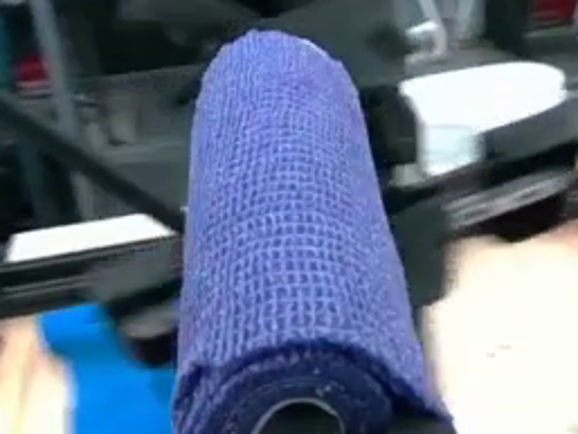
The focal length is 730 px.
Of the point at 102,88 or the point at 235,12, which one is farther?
the point at 102,88

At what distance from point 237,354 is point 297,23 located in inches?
6.13

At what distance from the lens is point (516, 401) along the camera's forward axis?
18.22 inches

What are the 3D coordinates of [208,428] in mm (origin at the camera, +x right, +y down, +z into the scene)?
(-11, 28, 94)

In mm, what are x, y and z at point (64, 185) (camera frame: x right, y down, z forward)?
(-763, -103, 2475)

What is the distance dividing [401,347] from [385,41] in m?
0.15

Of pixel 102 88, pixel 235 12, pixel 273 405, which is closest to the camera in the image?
pixel 273 405

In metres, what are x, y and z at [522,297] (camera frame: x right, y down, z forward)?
(0.185, 0.065, 0.574)

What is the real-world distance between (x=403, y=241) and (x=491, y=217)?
2.13 inches

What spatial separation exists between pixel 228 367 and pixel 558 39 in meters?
4.51

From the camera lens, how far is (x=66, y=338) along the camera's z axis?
1.808 ft

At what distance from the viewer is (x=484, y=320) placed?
55.2cm

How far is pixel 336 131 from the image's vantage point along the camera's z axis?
0.14 meters

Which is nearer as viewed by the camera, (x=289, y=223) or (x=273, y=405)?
(x=273, y=405)

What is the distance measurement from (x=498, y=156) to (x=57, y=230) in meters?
0.61

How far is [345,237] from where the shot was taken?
4.55 inches

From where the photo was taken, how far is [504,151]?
264 mm

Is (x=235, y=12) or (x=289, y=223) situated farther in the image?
(x=235, y=12)

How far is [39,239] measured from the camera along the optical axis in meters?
0.77

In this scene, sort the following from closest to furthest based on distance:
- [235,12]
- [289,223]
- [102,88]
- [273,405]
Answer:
[273,405]
[289,223]
[235,12]
[102,88]

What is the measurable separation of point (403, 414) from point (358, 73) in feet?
0.51

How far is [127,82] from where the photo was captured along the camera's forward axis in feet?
10.66

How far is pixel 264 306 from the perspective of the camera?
10.0cm
